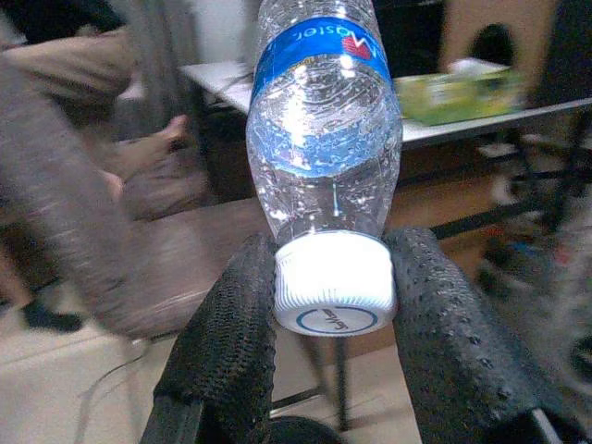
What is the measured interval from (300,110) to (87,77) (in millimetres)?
1046

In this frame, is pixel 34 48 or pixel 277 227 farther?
pixel 34 48

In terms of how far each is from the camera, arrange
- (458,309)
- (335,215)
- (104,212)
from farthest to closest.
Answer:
(104,212) → (335,215) → (458,309)

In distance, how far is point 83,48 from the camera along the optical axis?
0.920m

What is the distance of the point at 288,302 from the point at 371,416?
0.943m

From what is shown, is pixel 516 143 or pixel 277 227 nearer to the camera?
pixel 277 227

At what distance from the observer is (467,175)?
0.837 m

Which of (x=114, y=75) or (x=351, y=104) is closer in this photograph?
(x=351, y=104)

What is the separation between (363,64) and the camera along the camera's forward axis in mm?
111

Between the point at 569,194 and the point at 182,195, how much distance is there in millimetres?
988

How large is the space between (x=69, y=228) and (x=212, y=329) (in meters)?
0.644

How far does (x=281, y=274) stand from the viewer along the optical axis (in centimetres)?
8.7

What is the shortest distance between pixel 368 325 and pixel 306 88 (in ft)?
0.222

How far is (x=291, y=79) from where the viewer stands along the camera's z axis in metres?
0.111

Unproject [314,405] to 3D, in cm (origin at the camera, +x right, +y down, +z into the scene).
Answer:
(4.0, 45.7, 91.8)

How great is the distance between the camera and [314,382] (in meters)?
0.968

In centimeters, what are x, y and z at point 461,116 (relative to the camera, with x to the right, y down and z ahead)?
(27.2, -17.3, 62.4)

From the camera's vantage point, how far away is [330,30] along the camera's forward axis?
11.6 centimetres

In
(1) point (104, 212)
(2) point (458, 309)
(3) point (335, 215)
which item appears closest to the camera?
(2) point (458, 309)

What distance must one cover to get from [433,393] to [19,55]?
108.0 cm

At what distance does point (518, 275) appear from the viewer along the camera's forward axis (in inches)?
31.27

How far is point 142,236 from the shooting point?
35.46 inches

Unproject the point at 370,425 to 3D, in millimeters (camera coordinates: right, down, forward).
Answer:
(170, 481, 872)
